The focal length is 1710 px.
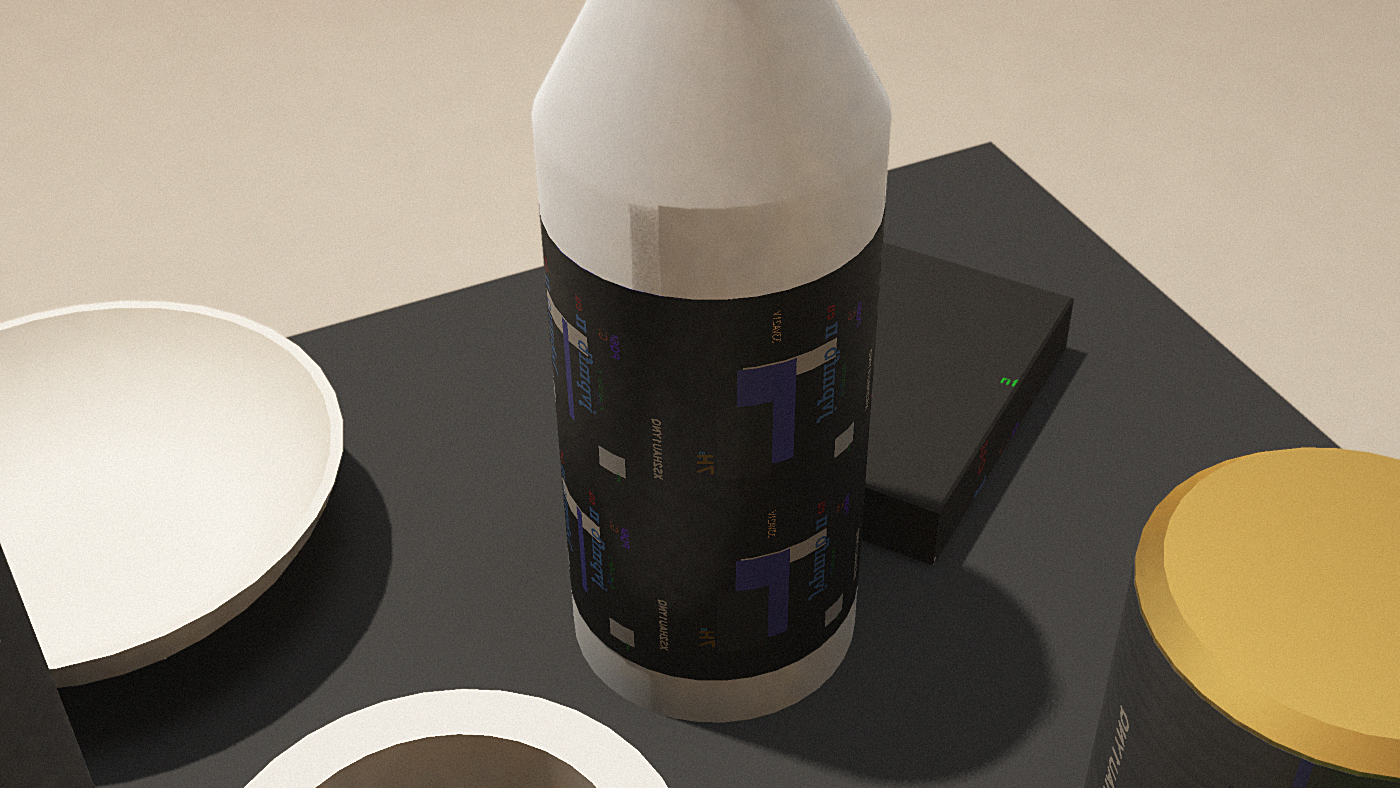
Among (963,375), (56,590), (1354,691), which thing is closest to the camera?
(1354,691)

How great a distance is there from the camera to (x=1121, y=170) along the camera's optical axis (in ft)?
5.870

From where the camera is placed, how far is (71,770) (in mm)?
311

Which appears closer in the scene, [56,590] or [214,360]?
[56,590]

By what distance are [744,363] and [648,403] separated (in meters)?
0.022

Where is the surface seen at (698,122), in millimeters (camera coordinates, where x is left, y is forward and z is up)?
(0, 303, 48)

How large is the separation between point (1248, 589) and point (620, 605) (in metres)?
0.150

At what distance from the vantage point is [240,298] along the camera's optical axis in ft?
5.359

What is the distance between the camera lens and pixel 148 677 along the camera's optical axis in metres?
0.412

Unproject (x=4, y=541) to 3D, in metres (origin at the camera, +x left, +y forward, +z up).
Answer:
(0.180, 0.442, -0.038)

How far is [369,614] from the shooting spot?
0.427 m

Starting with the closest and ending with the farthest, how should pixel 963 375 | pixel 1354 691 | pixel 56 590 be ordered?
pixel 1354 691, pixel 56 590, pixel 963 375

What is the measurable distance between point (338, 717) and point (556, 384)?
10.2cm

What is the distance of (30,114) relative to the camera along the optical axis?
6.222ft

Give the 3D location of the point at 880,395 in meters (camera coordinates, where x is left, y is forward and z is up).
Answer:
(-0.048, 0.458, 0.000)

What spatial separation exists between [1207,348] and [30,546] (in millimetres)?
332

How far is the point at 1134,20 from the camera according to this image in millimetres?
2038

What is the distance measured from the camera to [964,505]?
447 millimetres

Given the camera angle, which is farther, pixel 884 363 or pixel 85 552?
pixel 884 363

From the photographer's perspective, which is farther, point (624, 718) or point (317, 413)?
point (317, 413)

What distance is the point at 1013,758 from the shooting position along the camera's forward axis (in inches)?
15.39

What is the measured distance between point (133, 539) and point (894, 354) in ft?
0.682

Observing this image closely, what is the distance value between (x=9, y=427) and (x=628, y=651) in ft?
0.623
